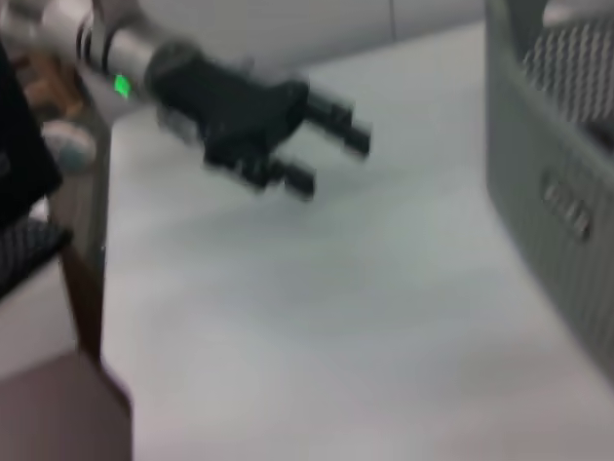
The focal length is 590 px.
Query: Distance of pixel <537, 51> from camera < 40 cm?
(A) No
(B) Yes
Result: A
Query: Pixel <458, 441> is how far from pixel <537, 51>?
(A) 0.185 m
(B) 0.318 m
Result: B
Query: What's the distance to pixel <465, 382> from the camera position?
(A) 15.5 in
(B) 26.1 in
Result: A
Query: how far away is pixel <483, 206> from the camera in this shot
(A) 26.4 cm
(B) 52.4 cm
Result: B
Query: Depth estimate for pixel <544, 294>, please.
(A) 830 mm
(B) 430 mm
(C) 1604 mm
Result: B
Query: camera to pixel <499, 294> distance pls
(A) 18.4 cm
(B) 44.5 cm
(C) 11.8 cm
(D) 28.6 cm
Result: B
